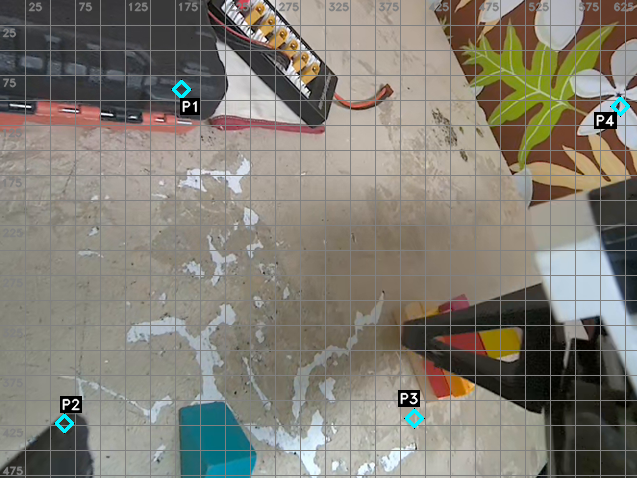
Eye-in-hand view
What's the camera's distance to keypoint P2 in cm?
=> 9.4
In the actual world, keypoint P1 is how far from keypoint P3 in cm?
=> 29.9
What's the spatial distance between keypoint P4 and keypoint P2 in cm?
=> 81.7
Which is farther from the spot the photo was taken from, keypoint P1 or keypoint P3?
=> keypoint P3
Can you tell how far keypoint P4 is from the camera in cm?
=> 69.9
